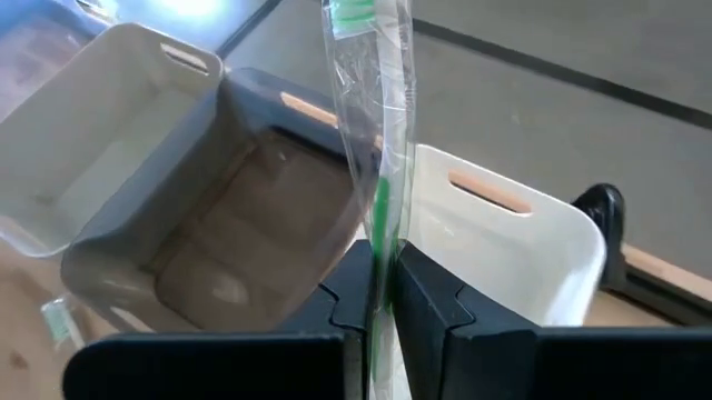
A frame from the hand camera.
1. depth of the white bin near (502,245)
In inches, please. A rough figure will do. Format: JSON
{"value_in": 11}
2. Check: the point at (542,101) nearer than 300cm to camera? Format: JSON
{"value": true}
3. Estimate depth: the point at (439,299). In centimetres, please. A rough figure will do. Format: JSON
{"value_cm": 7}
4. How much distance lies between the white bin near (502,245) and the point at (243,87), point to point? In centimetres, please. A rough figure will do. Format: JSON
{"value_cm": 23}
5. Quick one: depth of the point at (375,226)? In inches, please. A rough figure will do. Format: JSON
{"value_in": 4}
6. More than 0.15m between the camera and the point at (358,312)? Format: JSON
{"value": false}
